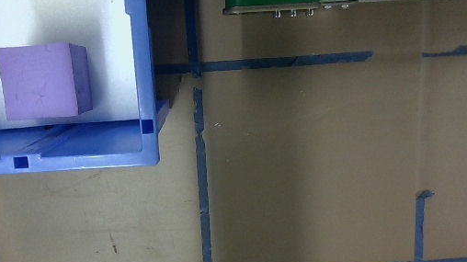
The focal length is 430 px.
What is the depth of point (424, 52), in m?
0.433
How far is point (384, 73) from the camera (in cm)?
43.7
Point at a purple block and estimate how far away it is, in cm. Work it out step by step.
Position in the image: (44, 78)
Edge pixels: (2, 85), (88, 77)
Size in pixels = √((88 − 2)² + (85 − 77)²) = 86 px
True size ≈ 7.2 cm
Distance from the camera = focal length × true size ÷ size in pixels = 430 × 7.2 ÷ 86 = 36.0 cm
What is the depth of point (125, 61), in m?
0.404
